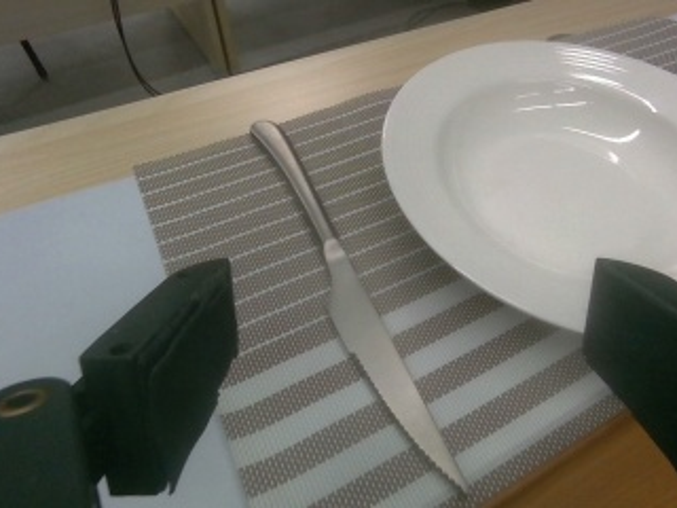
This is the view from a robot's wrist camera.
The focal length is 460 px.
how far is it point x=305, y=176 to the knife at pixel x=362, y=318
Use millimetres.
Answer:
The distance is about 92mm.
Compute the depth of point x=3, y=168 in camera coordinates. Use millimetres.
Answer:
299mm, roughly.
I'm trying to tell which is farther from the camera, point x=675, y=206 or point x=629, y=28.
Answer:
Probably point x=629, y=28.
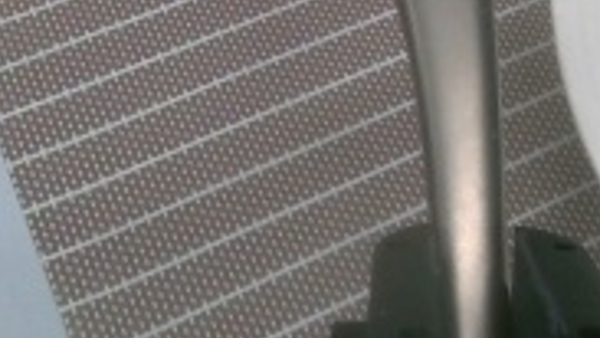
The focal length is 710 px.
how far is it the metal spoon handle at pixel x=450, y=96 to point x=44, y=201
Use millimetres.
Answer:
The distance is about 108mm.
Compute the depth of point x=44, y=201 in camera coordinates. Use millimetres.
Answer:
171mm, roughly.
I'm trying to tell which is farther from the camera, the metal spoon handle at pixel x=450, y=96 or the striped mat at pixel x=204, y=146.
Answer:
Probably the striped mat.
